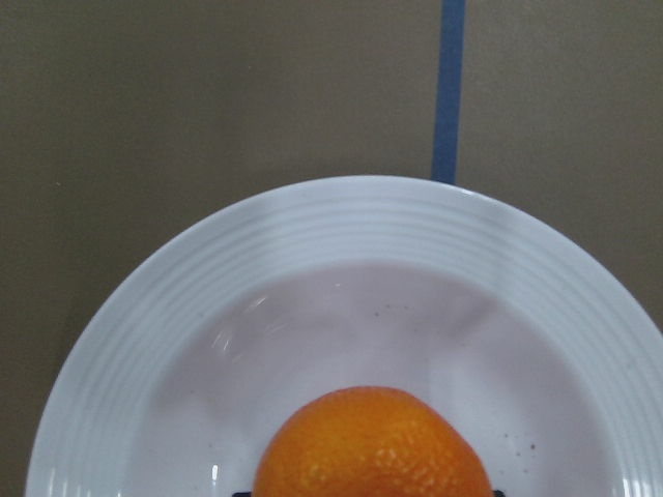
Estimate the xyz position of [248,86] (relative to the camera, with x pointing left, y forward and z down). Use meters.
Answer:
(0.035, 0.201, -0.069)

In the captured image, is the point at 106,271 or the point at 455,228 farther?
the point at 106,271

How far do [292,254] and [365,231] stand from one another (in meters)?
0.026

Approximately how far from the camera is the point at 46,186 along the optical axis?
0.648 ft

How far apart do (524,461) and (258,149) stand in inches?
6.14

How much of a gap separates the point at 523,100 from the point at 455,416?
128 mm

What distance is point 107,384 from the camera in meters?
0.160

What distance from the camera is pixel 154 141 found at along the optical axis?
0.199m

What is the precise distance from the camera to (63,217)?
19.6 centimetres

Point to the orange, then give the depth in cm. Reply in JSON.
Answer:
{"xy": [372, 446], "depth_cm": 13.2}

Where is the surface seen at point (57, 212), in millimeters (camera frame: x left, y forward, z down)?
(112, 196, -16)

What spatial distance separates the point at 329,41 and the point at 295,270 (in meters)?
0.101

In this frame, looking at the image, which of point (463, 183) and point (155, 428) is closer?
point (155, 428)

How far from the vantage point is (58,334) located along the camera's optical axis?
0.625ft

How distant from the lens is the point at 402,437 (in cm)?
13.5

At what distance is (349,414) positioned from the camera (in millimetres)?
142

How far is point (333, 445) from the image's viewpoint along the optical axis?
134mm
